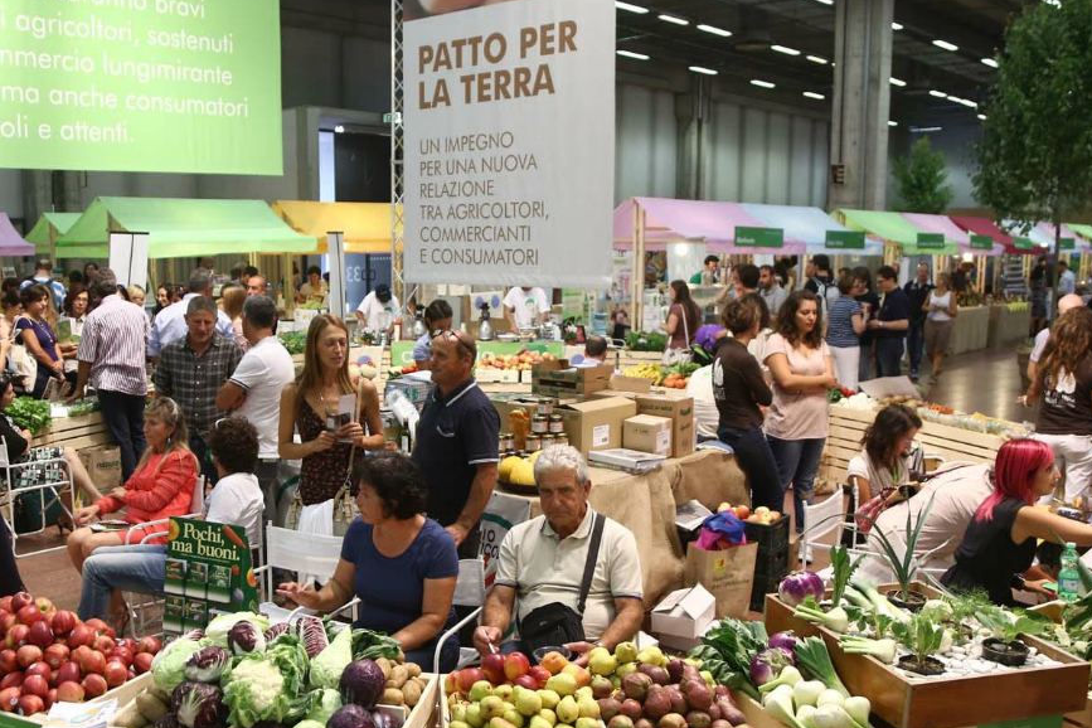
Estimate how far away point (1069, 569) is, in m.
3.758
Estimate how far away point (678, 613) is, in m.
4.383
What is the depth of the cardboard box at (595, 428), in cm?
518.0
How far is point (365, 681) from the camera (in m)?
2.834
